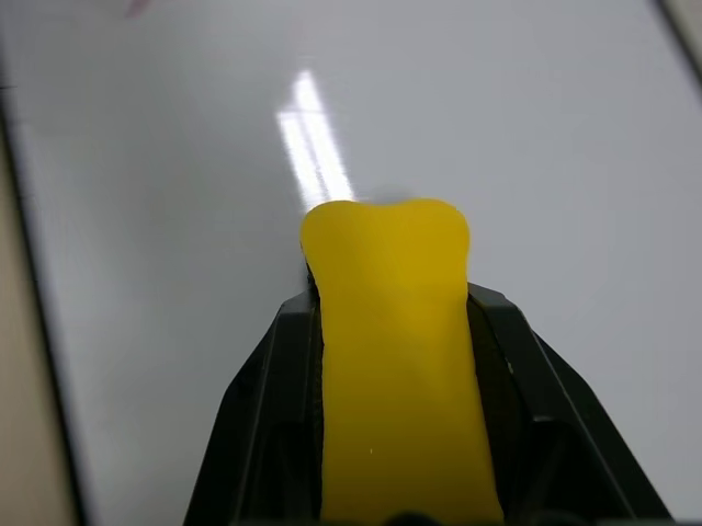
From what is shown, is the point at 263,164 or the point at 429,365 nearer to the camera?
the point at 429,365

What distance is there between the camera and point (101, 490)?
0.295ft

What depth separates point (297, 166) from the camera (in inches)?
4.47

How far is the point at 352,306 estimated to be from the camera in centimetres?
8.5

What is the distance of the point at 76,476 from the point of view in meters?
0.090

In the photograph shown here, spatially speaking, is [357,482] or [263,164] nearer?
[357,482]

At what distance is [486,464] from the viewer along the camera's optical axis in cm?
7.2

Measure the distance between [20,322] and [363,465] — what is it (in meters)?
0.079

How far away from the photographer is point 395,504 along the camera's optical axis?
7.0 centimetres

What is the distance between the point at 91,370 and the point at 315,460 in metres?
0.059

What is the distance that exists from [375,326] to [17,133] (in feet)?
0.315

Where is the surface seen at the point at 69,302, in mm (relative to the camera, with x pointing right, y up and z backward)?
(-62, -9, -96)

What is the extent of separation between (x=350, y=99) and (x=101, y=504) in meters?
0.113

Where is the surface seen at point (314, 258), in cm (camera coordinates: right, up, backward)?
(-0.6, 0.1, -8.9)

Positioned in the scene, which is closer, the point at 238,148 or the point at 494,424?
the point at 494,424

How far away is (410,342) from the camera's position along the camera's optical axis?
8.1cm

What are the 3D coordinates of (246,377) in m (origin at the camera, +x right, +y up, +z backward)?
(-0.016, -0.018, -0.069)

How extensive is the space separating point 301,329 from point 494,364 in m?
0.033

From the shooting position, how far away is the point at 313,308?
8.3 cm

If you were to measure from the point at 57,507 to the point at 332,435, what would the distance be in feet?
0.202

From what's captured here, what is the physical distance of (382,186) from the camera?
117mm
